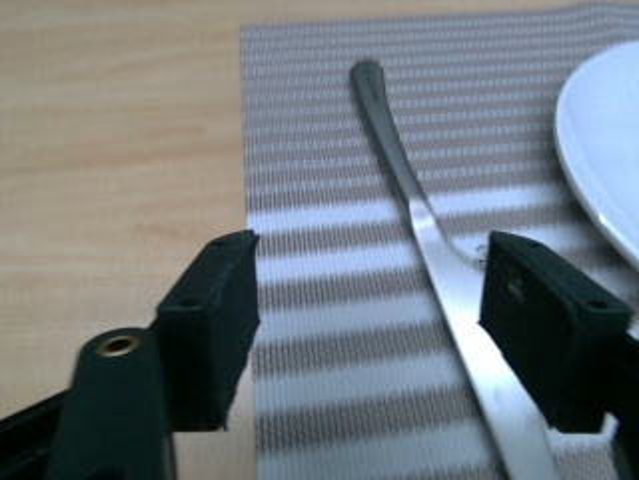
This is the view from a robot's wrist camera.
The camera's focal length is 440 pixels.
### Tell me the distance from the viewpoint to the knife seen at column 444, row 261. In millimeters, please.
161 mm

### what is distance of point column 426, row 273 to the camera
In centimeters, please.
16.0 cm

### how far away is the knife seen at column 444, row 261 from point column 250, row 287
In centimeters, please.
9.0 cm

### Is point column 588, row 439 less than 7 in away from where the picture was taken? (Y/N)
Y

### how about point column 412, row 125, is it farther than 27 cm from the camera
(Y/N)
N

